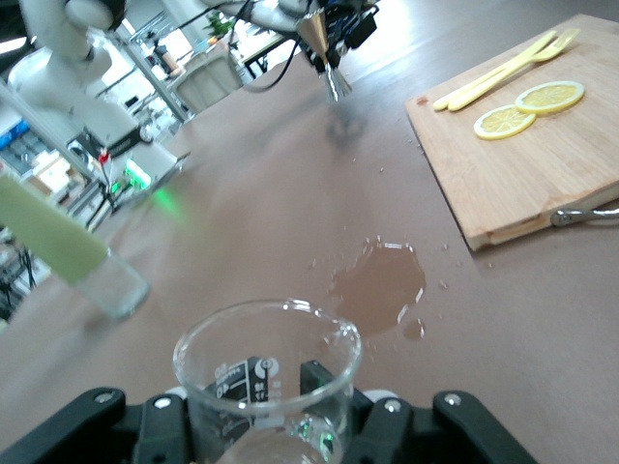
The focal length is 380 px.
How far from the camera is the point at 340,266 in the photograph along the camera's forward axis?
0.382 metres

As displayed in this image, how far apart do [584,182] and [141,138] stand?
3.355ft

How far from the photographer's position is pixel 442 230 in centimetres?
34.3

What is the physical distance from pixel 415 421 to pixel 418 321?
18.7 centimetres

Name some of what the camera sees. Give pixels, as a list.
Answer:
- beaker [266,371]

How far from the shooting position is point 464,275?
0.293 meters

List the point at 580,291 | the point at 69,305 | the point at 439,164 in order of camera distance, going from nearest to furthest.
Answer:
the point at 580,291, the point at 439,164, the point at 69,305

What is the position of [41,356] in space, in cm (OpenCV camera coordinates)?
(-43.5, 19.7, 59.6)

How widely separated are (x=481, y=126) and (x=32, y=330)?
0.836 m

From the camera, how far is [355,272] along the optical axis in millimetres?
363

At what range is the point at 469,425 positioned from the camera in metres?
0.095

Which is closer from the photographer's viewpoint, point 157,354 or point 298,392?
point 298,392

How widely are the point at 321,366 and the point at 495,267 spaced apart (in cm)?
19.9

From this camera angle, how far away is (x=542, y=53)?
1.442 ft

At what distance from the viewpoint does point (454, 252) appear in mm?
316

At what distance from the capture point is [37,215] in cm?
46.8

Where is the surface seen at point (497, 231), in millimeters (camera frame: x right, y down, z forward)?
(144, -2, 289)

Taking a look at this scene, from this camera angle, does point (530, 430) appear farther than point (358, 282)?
No
